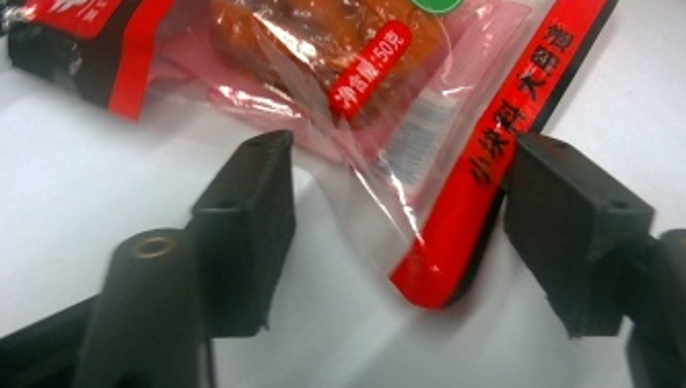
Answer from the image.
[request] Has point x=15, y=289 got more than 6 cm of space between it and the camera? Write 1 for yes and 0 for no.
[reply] 1
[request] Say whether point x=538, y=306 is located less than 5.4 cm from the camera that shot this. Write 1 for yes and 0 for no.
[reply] 0
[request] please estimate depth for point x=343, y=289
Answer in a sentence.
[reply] By my estimate, point x=343, y=289 is 9.9 cm from the camera.
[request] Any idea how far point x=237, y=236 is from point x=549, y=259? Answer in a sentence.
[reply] From point x=237, y=236 to point x=549, y=259 it is 5.2 cm.
